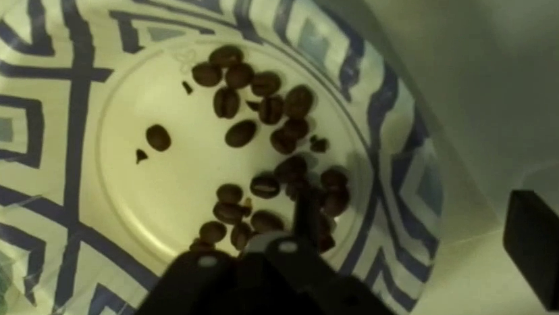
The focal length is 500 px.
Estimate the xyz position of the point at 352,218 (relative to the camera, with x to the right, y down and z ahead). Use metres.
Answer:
(0.027, 0.022, 0.178)

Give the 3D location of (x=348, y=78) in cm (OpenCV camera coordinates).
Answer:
(1.8, -2.1, 13.0)

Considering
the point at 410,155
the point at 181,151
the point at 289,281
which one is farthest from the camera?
the point at 181,151

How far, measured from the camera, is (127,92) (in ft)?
0.580

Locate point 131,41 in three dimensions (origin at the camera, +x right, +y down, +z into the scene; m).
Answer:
(-0.045, -0.036, 0.159)

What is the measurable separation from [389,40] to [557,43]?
0.164 feet

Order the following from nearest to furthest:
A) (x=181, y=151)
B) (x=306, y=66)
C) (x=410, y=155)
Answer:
(x=410, y=155) → (x=306, y=66) → (x=181, y=151)

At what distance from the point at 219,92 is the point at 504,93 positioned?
9.2 centimetres

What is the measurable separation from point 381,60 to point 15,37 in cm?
9.8

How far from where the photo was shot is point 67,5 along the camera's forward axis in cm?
13.3

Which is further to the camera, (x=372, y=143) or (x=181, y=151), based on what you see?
(x=181, y=151)

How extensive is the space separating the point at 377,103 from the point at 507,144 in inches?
2.26

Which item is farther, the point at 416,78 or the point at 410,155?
the point at 416,78

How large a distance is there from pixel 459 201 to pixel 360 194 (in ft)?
0.116

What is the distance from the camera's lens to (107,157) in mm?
190

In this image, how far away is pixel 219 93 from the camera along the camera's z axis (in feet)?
0.549

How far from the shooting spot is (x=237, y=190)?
18.4cm

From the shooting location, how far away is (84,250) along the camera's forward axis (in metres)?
0.189

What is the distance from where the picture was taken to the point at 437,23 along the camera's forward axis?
5.82 inches

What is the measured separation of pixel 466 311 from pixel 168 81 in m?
0.143

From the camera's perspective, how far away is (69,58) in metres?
0.154

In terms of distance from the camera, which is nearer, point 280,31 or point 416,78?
point 280,31

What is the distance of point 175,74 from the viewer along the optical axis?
0.172 metres
